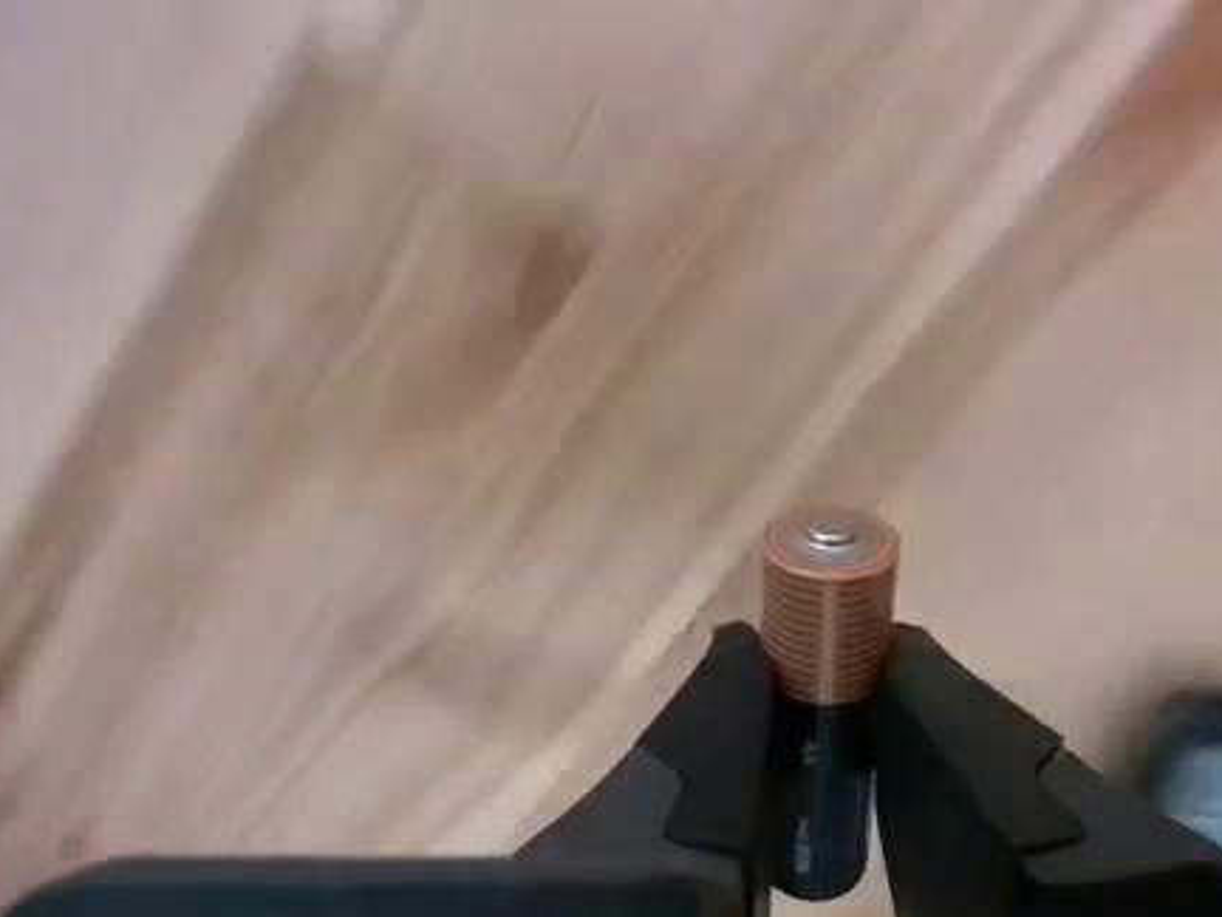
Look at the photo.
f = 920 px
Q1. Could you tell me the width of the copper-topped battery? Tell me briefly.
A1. About 1.3 cm across.

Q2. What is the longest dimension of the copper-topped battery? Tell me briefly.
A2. 2.2 cm or so.

